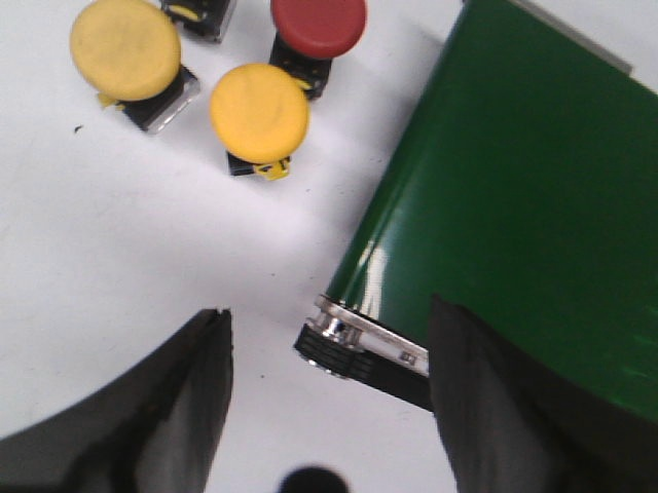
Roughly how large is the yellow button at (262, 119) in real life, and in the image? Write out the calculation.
Real size: about 3.8 cm
Opposite edges: (237, 68), (282, 158)
Size in the image = sqrt((282 - 237)^2 + (158 - 68)^2) = 101 px
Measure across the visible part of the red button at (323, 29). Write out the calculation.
Real size: about 3.4 cm
Opposite edges: (278, 29), (363, 29)
Size in the image = 363 - 278 = 85 px
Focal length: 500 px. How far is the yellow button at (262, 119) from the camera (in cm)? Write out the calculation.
Depth = focal length * real size / size in the image = 500 * 3.8 / 101 = 18.8 cm
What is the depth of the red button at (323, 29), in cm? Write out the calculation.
Depth = focal length * real size / size in the image = 500 * 3.4 / 85 = 20.0 cm
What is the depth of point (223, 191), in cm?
26.2
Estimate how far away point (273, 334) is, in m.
0.266
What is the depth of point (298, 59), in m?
0.227
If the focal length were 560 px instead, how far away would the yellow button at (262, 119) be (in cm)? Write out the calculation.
Depth = focal length * real size / size in the image = 560 * 3.8 / 101 = 21.1 cm
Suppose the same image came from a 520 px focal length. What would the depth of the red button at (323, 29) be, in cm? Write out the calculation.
Depth = focal length * real size / size in the image = 520 * 3.4 / 85 = 20.8 cm
